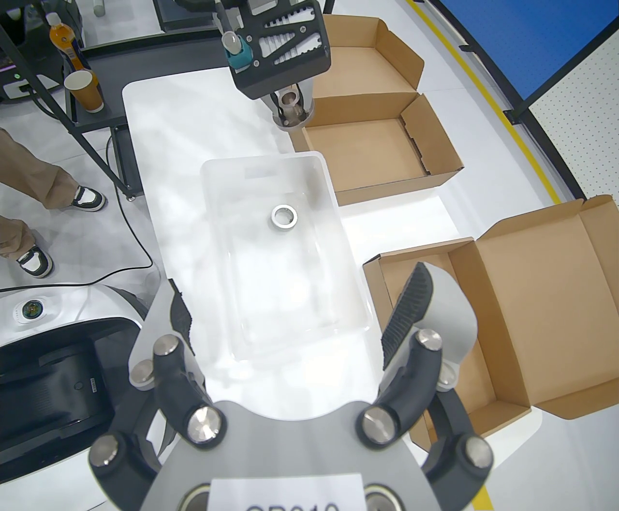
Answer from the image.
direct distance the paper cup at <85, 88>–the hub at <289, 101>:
28in
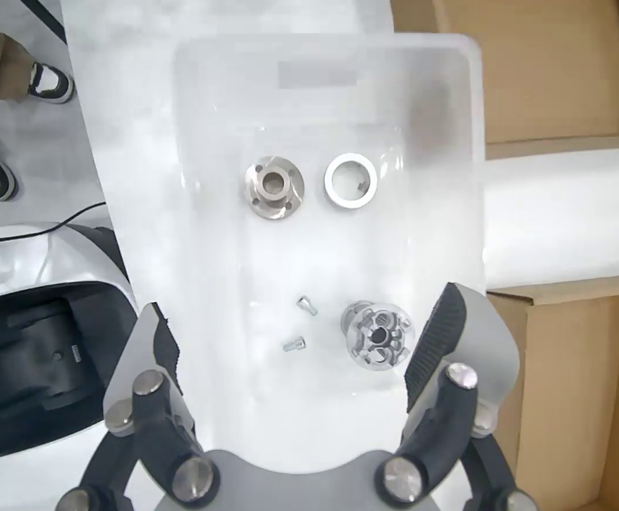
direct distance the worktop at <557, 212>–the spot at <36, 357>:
37in
